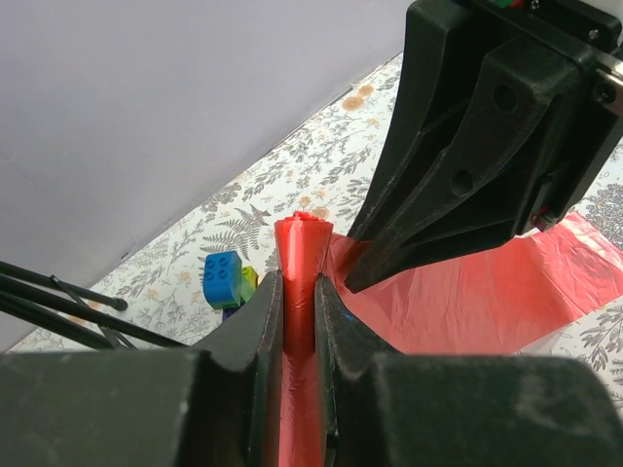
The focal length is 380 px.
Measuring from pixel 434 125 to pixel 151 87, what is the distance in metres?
0.49

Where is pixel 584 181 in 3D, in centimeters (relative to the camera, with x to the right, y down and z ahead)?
(10.3, -2.0, 13.9)

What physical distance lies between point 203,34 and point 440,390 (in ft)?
1.96

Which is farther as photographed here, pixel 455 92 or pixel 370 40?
pixel 370 40

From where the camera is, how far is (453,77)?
133 millimetres

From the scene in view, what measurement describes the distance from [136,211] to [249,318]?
0.59 meters

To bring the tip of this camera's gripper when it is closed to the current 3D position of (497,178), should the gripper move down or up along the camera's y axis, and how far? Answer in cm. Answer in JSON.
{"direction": "up", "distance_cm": 4.0}

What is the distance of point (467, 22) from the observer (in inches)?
4.70

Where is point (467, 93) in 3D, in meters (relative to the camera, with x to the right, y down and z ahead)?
(0.062, -0.054, 0.143)

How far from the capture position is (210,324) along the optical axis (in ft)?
1.79

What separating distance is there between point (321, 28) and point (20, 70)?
1.461 feet

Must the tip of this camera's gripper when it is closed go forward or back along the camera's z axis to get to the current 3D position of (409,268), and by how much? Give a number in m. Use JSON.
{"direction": "forward", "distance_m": 0.030}

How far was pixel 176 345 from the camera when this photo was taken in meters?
0.47

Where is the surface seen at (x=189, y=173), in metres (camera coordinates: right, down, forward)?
(-0.193, -0.107, 0.644)

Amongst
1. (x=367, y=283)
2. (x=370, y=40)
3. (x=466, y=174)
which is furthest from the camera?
(x=370, y=40)

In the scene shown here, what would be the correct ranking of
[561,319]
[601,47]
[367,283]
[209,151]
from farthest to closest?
[209,151] → [561,319] → [367,283] → [601,47]

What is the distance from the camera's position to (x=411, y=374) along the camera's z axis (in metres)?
0.03

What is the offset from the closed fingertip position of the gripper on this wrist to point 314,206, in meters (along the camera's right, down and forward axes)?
(0.019, -0.066, 0.462)

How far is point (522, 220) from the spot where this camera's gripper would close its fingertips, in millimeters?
94

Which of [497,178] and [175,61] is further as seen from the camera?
[175,61]

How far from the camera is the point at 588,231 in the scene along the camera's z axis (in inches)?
19.08

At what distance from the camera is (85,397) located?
3.1 cm

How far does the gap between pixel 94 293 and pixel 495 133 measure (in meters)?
0.55

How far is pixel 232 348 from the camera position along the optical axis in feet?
0.25

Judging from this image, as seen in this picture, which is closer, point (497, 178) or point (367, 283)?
point (497, 178)

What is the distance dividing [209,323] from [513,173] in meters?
0.48

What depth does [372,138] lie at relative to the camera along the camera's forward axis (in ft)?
2.16
